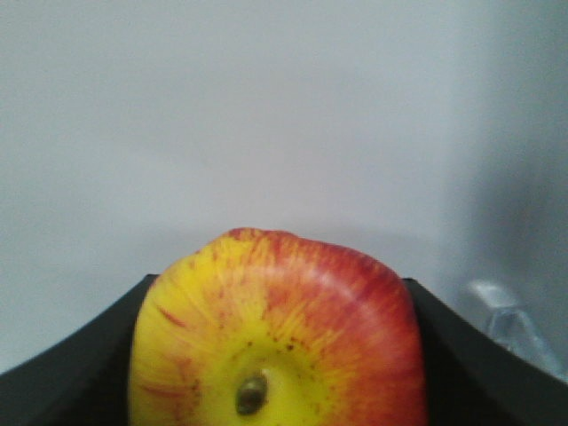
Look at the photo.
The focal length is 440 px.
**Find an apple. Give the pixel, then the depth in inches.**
(x=284, y=294), 3.5 inches

